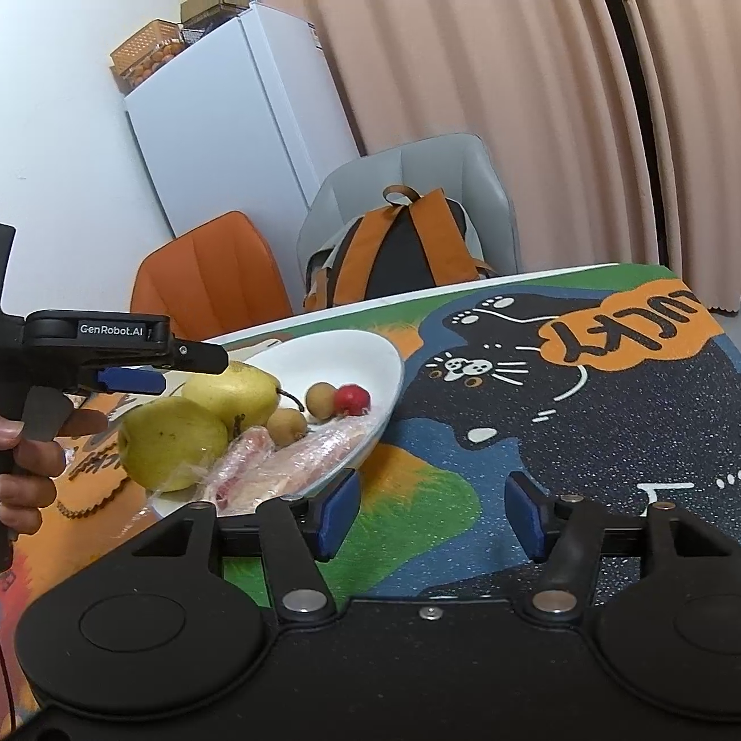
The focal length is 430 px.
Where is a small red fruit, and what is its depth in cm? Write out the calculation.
Pixel: (353, 399)
Opposite edges: (333, 399), (370, 400)
Span in pixels = √((370 - 333)² + (400 - 399)²) = 37 px
Physical span ≈ 2.6 cm
Distance from the camera = focal length · physical span / span in pixels = 430 · 2.6 / 37 = 30.2 cm
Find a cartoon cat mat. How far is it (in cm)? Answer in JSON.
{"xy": [589, 411], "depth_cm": 24.8}
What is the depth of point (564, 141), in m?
1.23
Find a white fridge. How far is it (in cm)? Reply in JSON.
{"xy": [236, 131], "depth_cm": 93.4}
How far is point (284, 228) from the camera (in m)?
1.08
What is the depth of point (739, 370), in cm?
22.9
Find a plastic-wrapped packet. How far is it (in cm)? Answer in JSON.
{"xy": [282, 462], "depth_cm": 22.3}
